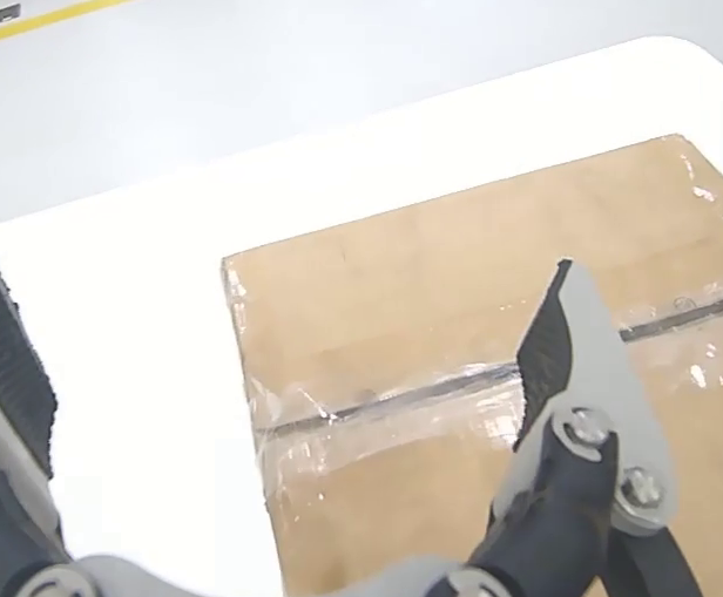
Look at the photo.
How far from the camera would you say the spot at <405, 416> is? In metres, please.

0.29 meters

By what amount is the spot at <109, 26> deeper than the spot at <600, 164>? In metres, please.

1.48 meters

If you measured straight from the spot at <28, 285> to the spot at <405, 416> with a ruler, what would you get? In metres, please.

0.44 meters

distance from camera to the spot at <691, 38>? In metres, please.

1.71 meters

